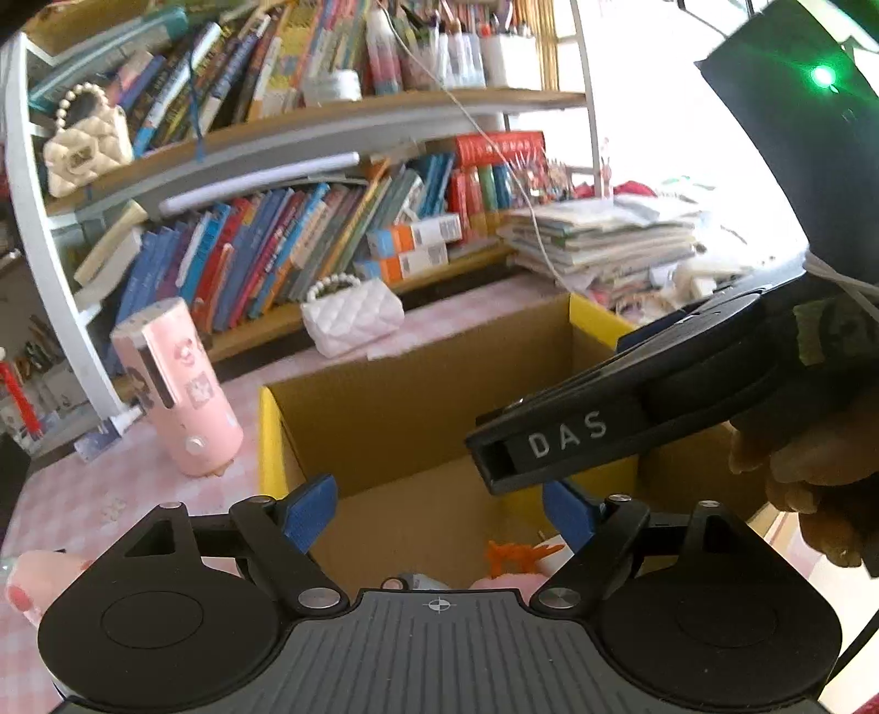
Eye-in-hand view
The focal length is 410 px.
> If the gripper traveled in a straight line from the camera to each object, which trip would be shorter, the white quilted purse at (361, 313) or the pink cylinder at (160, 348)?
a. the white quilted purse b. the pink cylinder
b. the pink cylinder
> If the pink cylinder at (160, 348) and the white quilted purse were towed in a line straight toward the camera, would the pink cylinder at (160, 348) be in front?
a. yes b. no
a. yes
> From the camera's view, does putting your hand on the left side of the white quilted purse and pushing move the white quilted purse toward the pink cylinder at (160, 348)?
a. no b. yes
a. no
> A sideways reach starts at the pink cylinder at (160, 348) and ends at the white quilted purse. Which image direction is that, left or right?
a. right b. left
a. right
